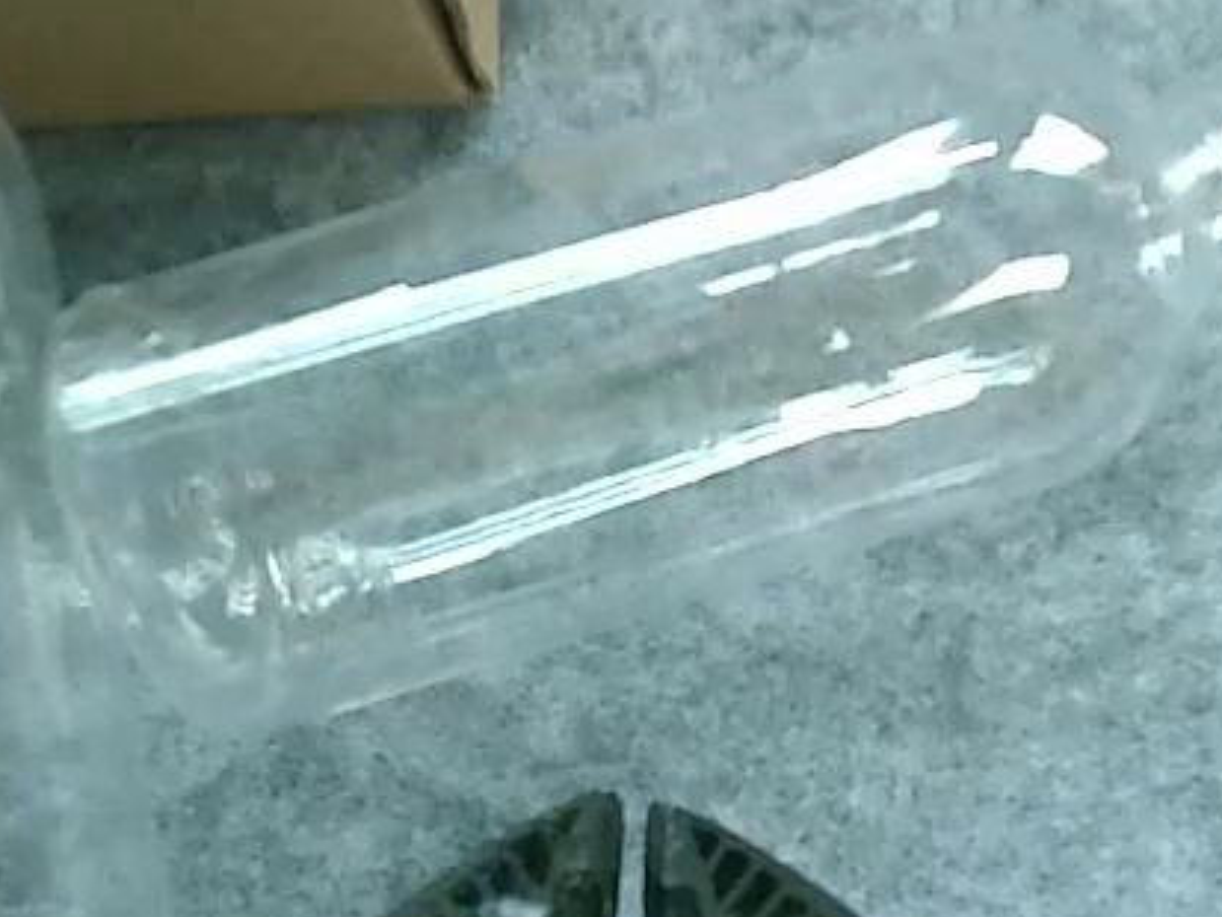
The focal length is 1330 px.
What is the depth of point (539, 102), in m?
0.147
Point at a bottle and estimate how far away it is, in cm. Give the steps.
Pixel: (468, 418)
Opposite edges: (654, 128), (789, 553)
Span in the image = √((789 - 654)² + (553 - 128)²) = 446 px
Actual span ≈ 4.9 cm
Depth = focal length × actual span / span in the image = 1330 × 4.9 / 446 = 14.6 cm
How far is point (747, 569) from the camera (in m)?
0.139
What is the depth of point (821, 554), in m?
0.139
